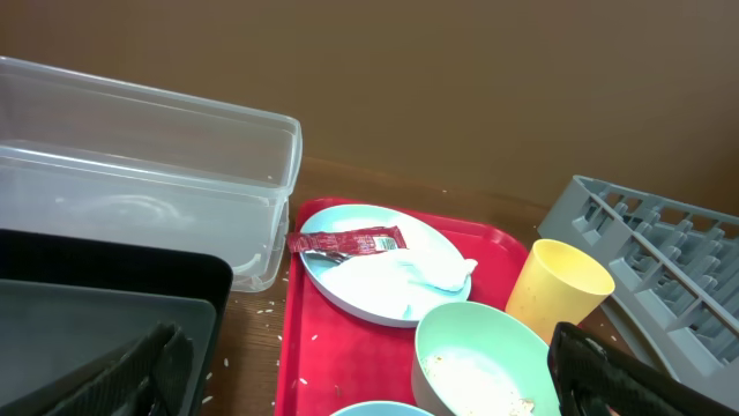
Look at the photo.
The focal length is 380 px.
How far is it from the fingertips to the crumpled tissue seen at (445, 272) (centimeters)? Around 32 centimetres
